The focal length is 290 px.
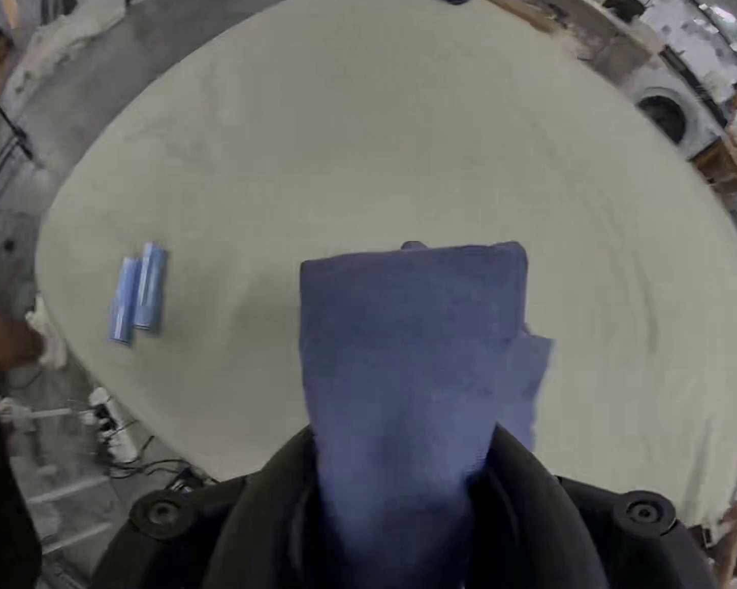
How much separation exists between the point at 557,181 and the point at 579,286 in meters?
0.14

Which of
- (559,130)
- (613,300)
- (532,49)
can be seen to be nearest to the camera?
(613,300)

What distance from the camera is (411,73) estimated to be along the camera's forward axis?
30.2 centimetres

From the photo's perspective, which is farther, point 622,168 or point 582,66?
point 582,66

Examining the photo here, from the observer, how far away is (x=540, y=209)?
10.72 inches

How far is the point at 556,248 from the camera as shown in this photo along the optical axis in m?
0.26

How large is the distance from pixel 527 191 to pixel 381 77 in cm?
23.1

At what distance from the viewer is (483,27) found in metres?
0.40

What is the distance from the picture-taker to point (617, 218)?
0.30 meters

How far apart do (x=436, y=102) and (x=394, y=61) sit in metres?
0.10

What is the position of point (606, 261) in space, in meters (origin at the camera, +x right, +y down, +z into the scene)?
(0.290, -0.037, 0.273)

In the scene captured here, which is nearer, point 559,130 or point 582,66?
point 559,130

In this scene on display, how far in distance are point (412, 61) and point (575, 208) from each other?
0.30 m

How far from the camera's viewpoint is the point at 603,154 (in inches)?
13.40

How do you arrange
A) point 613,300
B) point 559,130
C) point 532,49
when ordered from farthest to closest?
point 532,49 > point 559,130 > point 613,300

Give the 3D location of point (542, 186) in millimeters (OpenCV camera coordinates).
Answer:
(203, -126, 282)

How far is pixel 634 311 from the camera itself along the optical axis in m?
0.26

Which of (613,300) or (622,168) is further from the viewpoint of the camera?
(622,168)

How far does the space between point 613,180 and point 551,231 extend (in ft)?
0.74

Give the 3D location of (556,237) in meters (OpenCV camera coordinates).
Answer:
(0.205, -0.060, 0.266)

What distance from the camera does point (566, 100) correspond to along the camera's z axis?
370 mm

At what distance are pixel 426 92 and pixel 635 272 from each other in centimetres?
37.2

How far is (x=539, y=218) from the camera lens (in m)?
0.27
